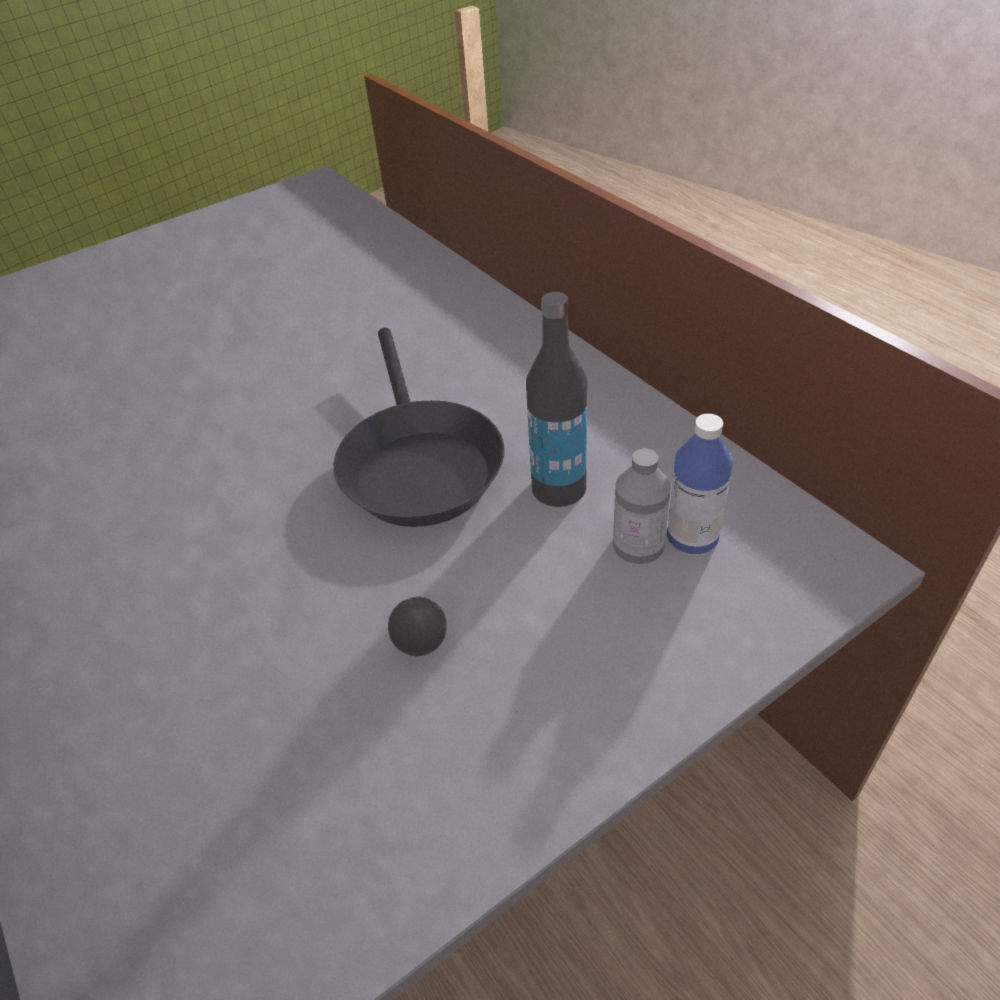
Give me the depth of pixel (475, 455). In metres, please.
1.205 m
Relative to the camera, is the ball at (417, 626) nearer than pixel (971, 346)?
Yep
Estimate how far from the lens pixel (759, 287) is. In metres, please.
1.205 m
